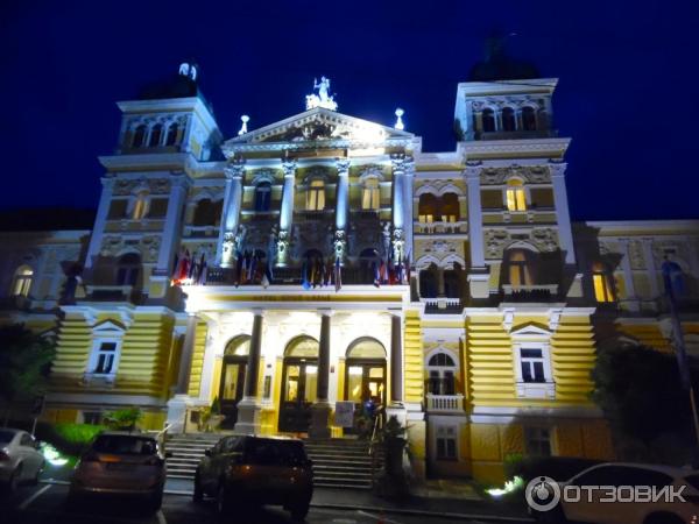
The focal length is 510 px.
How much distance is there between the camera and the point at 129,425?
20531 millimetres

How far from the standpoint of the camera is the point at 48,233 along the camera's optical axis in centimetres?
3022

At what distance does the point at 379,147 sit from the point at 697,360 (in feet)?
60.1

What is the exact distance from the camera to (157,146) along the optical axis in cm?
3034

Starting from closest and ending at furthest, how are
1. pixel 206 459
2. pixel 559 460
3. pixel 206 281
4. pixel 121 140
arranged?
pixel 206 459
pixel 559 460
pixel 206 281
pixel 121 140

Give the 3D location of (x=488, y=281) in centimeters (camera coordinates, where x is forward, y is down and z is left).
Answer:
(2467, 93, -671)

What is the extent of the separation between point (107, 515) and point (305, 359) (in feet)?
51.4

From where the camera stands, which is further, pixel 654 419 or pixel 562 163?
pixel 562 163

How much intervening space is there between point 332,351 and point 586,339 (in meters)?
11.7

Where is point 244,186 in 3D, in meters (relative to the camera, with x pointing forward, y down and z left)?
(28.50, -4.18, 5.87)

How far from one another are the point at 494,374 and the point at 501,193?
30.8 ft

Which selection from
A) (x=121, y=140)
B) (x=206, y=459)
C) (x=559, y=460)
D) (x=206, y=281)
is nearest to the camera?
(x=206, y=459)

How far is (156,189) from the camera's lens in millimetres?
29031

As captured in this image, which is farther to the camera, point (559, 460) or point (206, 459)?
point (559, 460)

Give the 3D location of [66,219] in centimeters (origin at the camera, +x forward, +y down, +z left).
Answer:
(3281, -273, 1810)

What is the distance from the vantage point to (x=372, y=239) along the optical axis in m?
26.5

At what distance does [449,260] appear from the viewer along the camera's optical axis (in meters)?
26.0

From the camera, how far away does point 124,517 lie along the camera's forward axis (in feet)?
32.7

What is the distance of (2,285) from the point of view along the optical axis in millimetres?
29844

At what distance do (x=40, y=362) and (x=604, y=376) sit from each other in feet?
80.9

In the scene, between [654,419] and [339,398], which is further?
[339,398]

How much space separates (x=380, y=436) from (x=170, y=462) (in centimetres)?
781

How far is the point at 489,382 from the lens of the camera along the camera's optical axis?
22828 mm
